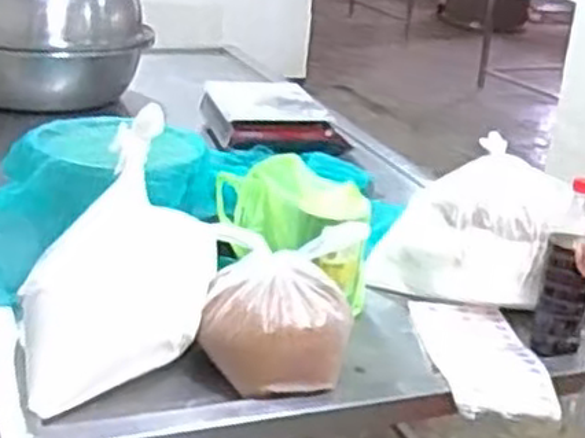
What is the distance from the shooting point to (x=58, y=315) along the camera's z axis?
1189mm

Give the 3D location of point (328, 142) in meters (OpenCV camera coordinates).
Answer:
(0.085, -0.180, 2.139)

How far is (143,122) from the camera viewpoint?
4.196ft

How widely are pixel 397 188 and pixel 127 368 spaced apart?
103.5 cm

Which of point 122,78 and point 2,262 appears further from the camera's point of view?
point 122,78

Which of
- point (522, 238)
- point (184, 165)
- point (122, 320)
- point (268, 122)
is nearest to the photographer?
point (122, 320)

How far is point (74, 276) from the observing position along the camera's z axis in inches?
47.76

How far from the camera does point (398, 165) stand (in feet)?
7.12

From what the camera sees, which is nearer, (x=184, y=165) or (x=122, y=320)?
(x=122, y=320)

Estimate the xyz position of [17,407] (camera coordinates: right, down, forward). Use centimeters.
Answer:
(-34.3, 23.4, 114.9)

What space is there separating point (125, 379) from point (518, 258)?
64.1cm

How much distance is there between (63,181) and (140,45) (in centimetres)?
98.0

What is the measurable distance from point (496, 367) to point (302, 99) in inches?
45.68

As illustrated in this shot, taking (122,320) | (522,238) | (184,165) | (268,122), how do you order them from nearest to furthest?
1. (122,320)
2. (522,238)
3. (184,165)
4. (268,122)

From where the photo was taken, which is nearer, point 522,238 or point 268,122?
point 522,238

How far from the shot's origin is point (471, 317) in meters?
1.51

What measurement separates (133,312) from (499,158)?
0.65 m

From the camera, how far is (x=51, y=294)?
1198mm

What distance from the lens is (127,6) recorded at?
2.37m

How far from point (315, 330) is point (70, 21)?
54.95 inches

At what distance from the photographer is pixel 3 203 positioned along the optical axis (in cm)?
158.6

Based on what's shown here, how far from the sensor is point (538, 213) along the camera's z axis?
141.9 cm

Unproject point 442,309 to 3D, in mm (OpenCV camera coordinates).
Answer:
(253, 152, 1556)
